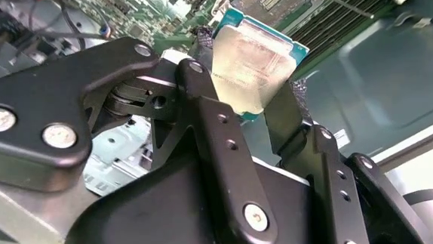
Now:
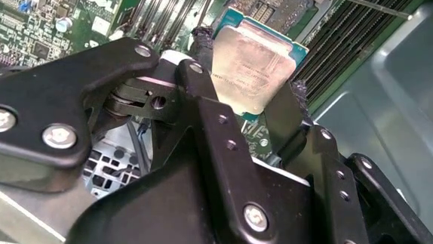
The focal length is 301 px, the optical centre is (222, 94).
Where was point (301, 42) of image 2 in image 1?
[294, 26]
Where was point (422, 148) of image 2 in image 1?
[362, 106]
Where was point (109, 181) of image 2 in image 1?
hidden
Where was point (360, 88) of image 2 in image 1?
[328, 69]
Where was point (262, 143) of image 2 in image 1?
hidden
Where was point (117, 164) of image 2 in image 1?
hidden
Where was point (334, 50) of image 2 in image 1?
[316, 38]
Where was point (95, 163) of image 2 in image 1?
hidden
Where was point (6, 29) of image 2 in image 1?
out of view
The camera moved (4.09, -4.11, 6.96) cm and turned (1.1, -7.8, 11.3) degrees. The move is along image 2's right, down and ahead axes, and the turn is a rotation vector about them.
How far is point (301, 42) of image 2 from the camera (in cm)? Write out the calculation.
Match in image 1: (294, 26)
Lens distortion: small
Without the rotation = (294, 26) rotated by (-1.1, 7.8, -11.3) degrees = (323, 12)
Shift in y = 12 - 42 = -30 px
Pixels from centre = 12 - 94 = -82 px
Depth = (focal length * move down - pixels from centre * move ahead) / shift = (301 * (-4.11) - (-82) * 6.96) / (-30) = (-1237.11 - (-570.72)) / (-30) = -666.39 / (-30) = 22.2 cm
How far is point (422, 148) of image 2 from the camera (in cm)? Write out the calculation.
Match in image 1: (362, 106)
Lens distortion: small
Without the rotation = (362, 106) rotated by (-1.1, 7.8, -11.3) degrees = (416, 79)
Shift in y = 79 - 148 = -69 px
Pixels from centre = 79 - 94 = -15 px
Depth = (focal length * move down - pixels from centre * move ahead) / shift = (301 * (-4.11) - (-15) * 6.96) / (-69) = (-1237.11 - (-104.4)) / (-69) = -1132.71 / (-69) = 16.4 cm
